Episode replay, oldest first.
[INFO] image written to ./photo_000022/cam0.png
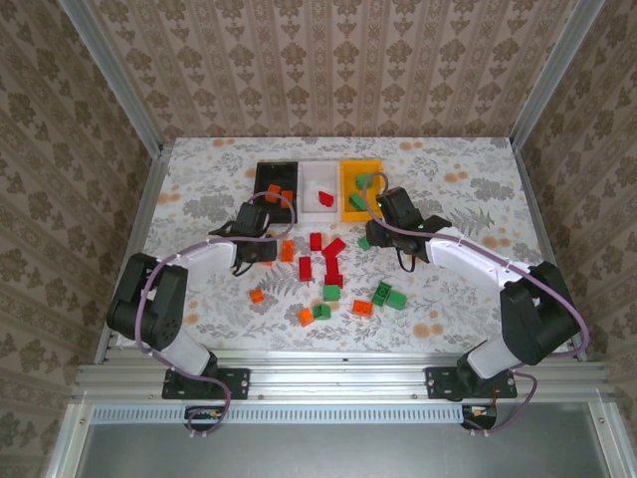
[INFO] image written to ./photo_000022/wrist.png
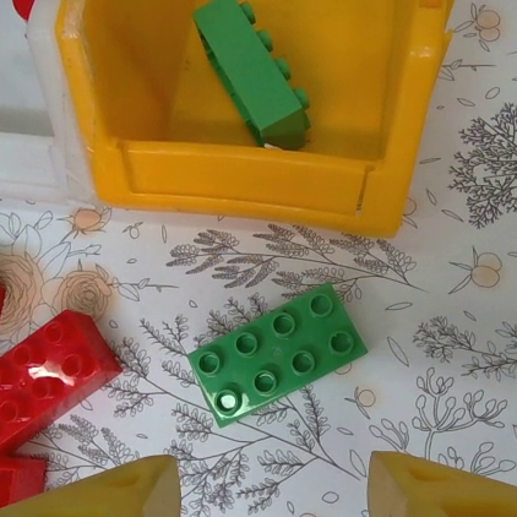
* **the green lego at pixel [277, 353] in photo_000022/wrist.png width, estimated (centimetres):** 3.1
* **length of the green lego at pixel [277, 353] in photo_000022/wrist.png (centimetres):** 6.3
